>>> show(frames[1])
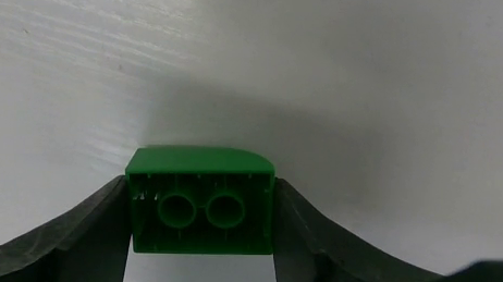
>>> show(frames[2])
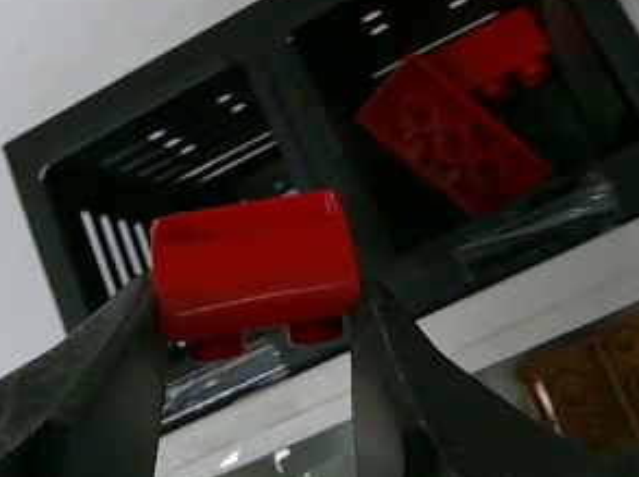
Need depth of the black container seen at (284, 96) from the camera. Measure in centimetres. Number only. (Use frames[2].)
25.6

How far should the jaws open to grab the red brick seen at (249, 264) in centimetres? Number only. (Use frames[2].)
2.2

